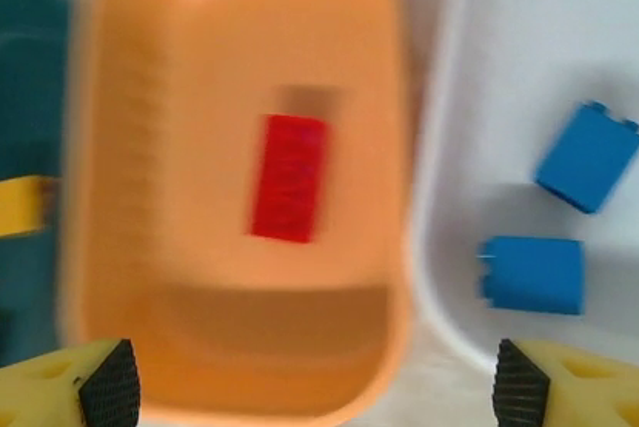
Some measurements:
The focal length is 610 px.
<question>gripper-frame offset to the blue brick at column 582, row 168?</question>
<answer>Move the gripper 12 cm right, 5 cm down and 16 cm forward.</answer>
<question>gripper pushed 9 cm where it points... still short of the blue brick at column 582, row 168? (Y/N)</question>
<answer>Y</answer>
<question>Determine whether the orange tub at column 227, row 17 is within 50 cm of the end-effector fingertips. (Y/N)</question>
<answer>Y</answer>
